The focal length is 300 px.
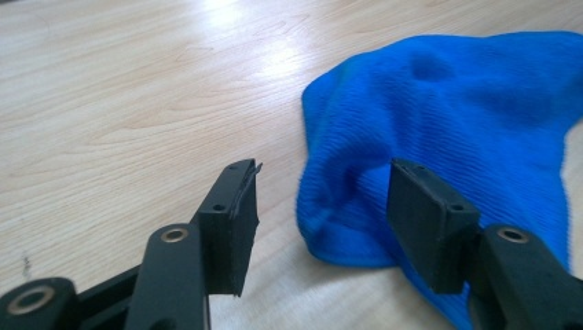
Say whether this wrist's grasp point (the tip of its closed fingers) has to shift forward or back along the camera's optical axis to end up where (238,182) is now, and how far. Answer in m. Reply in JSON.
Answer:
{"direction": "back", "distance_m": 0.024}

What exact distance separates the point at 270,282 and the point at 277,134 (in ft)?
0.29

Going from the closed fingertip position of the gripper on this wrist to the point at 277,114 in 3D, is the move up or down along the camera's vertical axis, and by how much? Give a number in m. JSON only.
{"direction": "up", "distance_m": 0.039}

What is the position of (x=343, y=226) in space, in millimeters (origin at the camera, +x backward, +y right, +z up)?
(-140, 25, -29)

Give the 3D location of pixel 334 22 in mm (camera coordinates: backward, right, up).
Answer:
(-270, 40, 129)

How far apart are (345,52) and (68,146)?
0.675 feet

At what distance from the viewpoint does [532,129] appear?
177mm

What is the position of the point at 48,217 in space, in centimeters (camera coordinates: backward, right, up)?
(-15.0, -12.3, -2.7)

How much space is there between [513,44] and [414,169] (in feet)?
0.56

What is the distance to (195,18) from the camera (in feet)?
0.90

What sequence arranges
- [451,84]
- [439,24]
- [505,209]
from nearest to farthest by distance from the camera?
[505,209]
[451,84]
[439,24]

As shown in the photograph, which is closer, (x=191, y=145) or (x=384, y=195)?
(x=384, y=195)

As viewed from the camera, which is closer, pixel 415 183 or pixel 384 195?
pixel 415 183

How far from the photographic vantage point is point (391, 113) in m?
0.15

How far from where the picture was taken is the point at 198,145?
18.0 cm

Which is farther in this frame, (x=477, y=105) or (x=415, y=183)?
(x=477, y=105)

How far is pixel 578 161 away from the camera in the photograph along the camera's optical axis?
173mm

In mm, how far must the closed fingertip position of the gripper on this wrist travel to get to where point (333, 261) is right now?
42

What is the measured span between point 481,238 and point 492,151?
11.4 cm

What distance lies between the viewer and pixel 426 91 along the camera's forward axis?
0.497ft

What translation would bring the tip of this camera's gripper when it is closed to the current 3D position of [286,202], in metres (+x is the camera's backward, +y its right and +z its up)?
(-0.044, -0.013, -0.013)

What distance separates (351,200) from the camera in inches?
5.57

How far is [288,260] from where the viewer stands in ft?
0.45

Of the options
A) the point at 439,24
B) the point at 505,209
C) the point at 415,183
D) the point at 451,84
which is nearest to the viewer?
the point at 415,183

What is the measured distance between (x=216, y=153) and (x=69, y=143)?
9.1cm

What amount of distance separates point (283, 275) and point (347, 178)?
2.06 inches

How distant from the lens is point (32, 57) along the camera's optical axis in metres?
0.23
